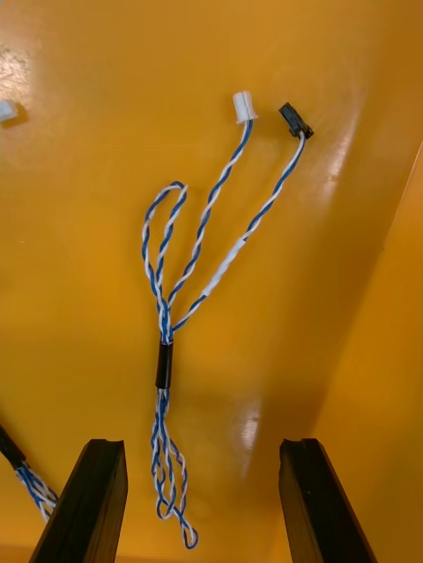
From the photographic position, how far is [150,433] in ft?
0.48

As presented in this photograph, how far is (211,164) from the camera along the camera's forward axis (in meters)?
0.11

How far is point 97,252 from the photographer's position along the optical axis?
0.12 m

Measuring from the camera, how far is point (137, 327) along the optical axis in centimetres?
13.0

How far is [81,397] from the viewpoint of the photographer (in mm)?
138

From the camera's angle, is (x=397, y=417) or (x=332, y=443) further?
(x=332, y=443)

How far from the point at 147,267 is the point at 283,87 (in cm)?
7.1

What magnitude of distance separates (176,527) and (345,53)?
204mm

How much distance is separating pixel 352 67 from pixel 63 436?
17.1cm

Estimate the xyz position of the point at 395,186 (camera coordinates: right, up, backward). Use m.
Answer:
(0.066, 0.033, -0.119)

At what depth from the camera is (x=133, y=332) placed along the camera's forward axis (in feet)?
0.43

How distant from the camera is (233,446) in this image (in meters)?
0.15

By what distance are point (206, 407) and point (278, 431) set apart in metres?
0.03

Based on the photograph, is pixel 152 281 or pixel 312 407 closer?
pixel 152 281

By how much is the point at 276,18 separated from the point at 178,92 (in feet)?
0.12

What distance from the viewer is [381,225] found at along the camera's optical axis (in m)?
0.12

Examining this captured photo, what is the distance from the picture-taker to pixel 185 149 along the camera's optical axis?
11.2 centimetres

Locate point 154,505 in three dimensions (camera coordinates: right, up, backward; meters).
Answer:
(-0.023, -0.103, -0.158)

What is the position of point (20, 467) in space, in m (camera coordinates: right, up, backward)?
(-0.076, -0.077, -0.142)

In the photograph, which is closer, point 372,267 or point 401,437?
point 401,437

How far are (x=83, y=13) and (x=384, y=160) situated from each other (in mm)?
104
